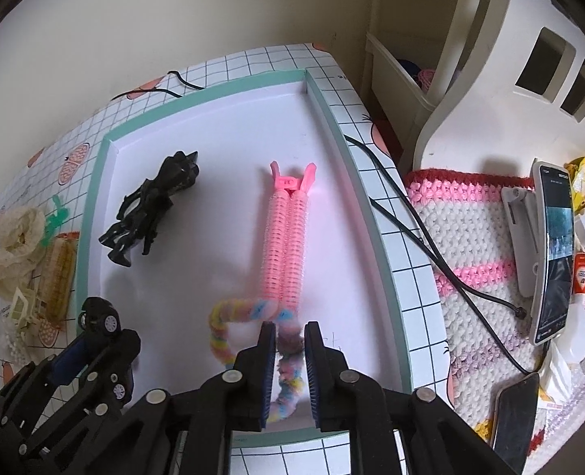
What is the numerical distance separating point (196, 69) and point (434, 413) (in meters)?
0.411

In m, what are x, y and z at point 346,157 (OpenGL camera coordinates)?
(0.044, 0.066, -0.194)

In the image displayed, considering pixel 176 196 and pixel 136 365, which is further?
pixel 176 196

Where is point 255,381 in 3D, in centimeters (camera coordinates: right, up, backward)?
(-1.2, -4.8, -7.3)

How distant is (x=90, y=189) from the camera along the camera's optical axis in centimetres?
19.5

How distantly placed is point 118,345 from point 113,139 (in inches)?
8.93

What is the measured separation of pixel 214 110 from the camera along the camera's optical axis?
0.778 feet

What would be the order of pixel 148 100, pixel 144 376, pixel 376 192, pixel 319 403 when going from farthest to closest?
1. pixel 148 100
2. pixel 376 192
3. pixel 144 376
4. pixel 319 403

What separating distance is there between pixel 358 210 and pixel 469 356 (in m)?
0.152

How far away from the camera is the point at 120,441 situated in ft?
0.120

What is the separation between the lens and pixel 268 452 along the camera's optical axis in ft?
0.436

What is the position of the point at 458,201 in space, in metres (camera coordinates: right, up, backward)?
(0.163, 0.039, -0.205)

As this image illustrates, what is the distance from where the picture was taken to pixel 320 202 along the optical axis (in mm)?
194

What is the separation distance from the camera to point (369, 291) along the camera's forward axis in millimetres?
168

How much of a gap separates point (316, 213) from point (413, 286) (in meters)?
0.093

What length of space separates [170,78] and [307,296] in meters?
0.352

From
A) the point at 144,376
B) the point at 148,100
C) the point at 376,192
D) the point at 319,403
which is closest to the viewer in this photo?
the point at 319,403

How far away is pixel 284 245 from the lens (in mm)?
162

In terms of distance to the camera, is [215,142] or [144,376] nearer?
[144,376]

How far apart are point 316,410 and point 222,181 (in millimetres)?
191

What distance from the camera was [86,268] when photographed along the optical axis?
17.5cm

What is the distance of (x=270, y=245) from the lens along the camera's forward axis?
0.527 ft

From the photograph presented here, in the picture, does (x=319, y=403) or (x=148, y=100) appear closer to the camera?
(x=319, y=403)
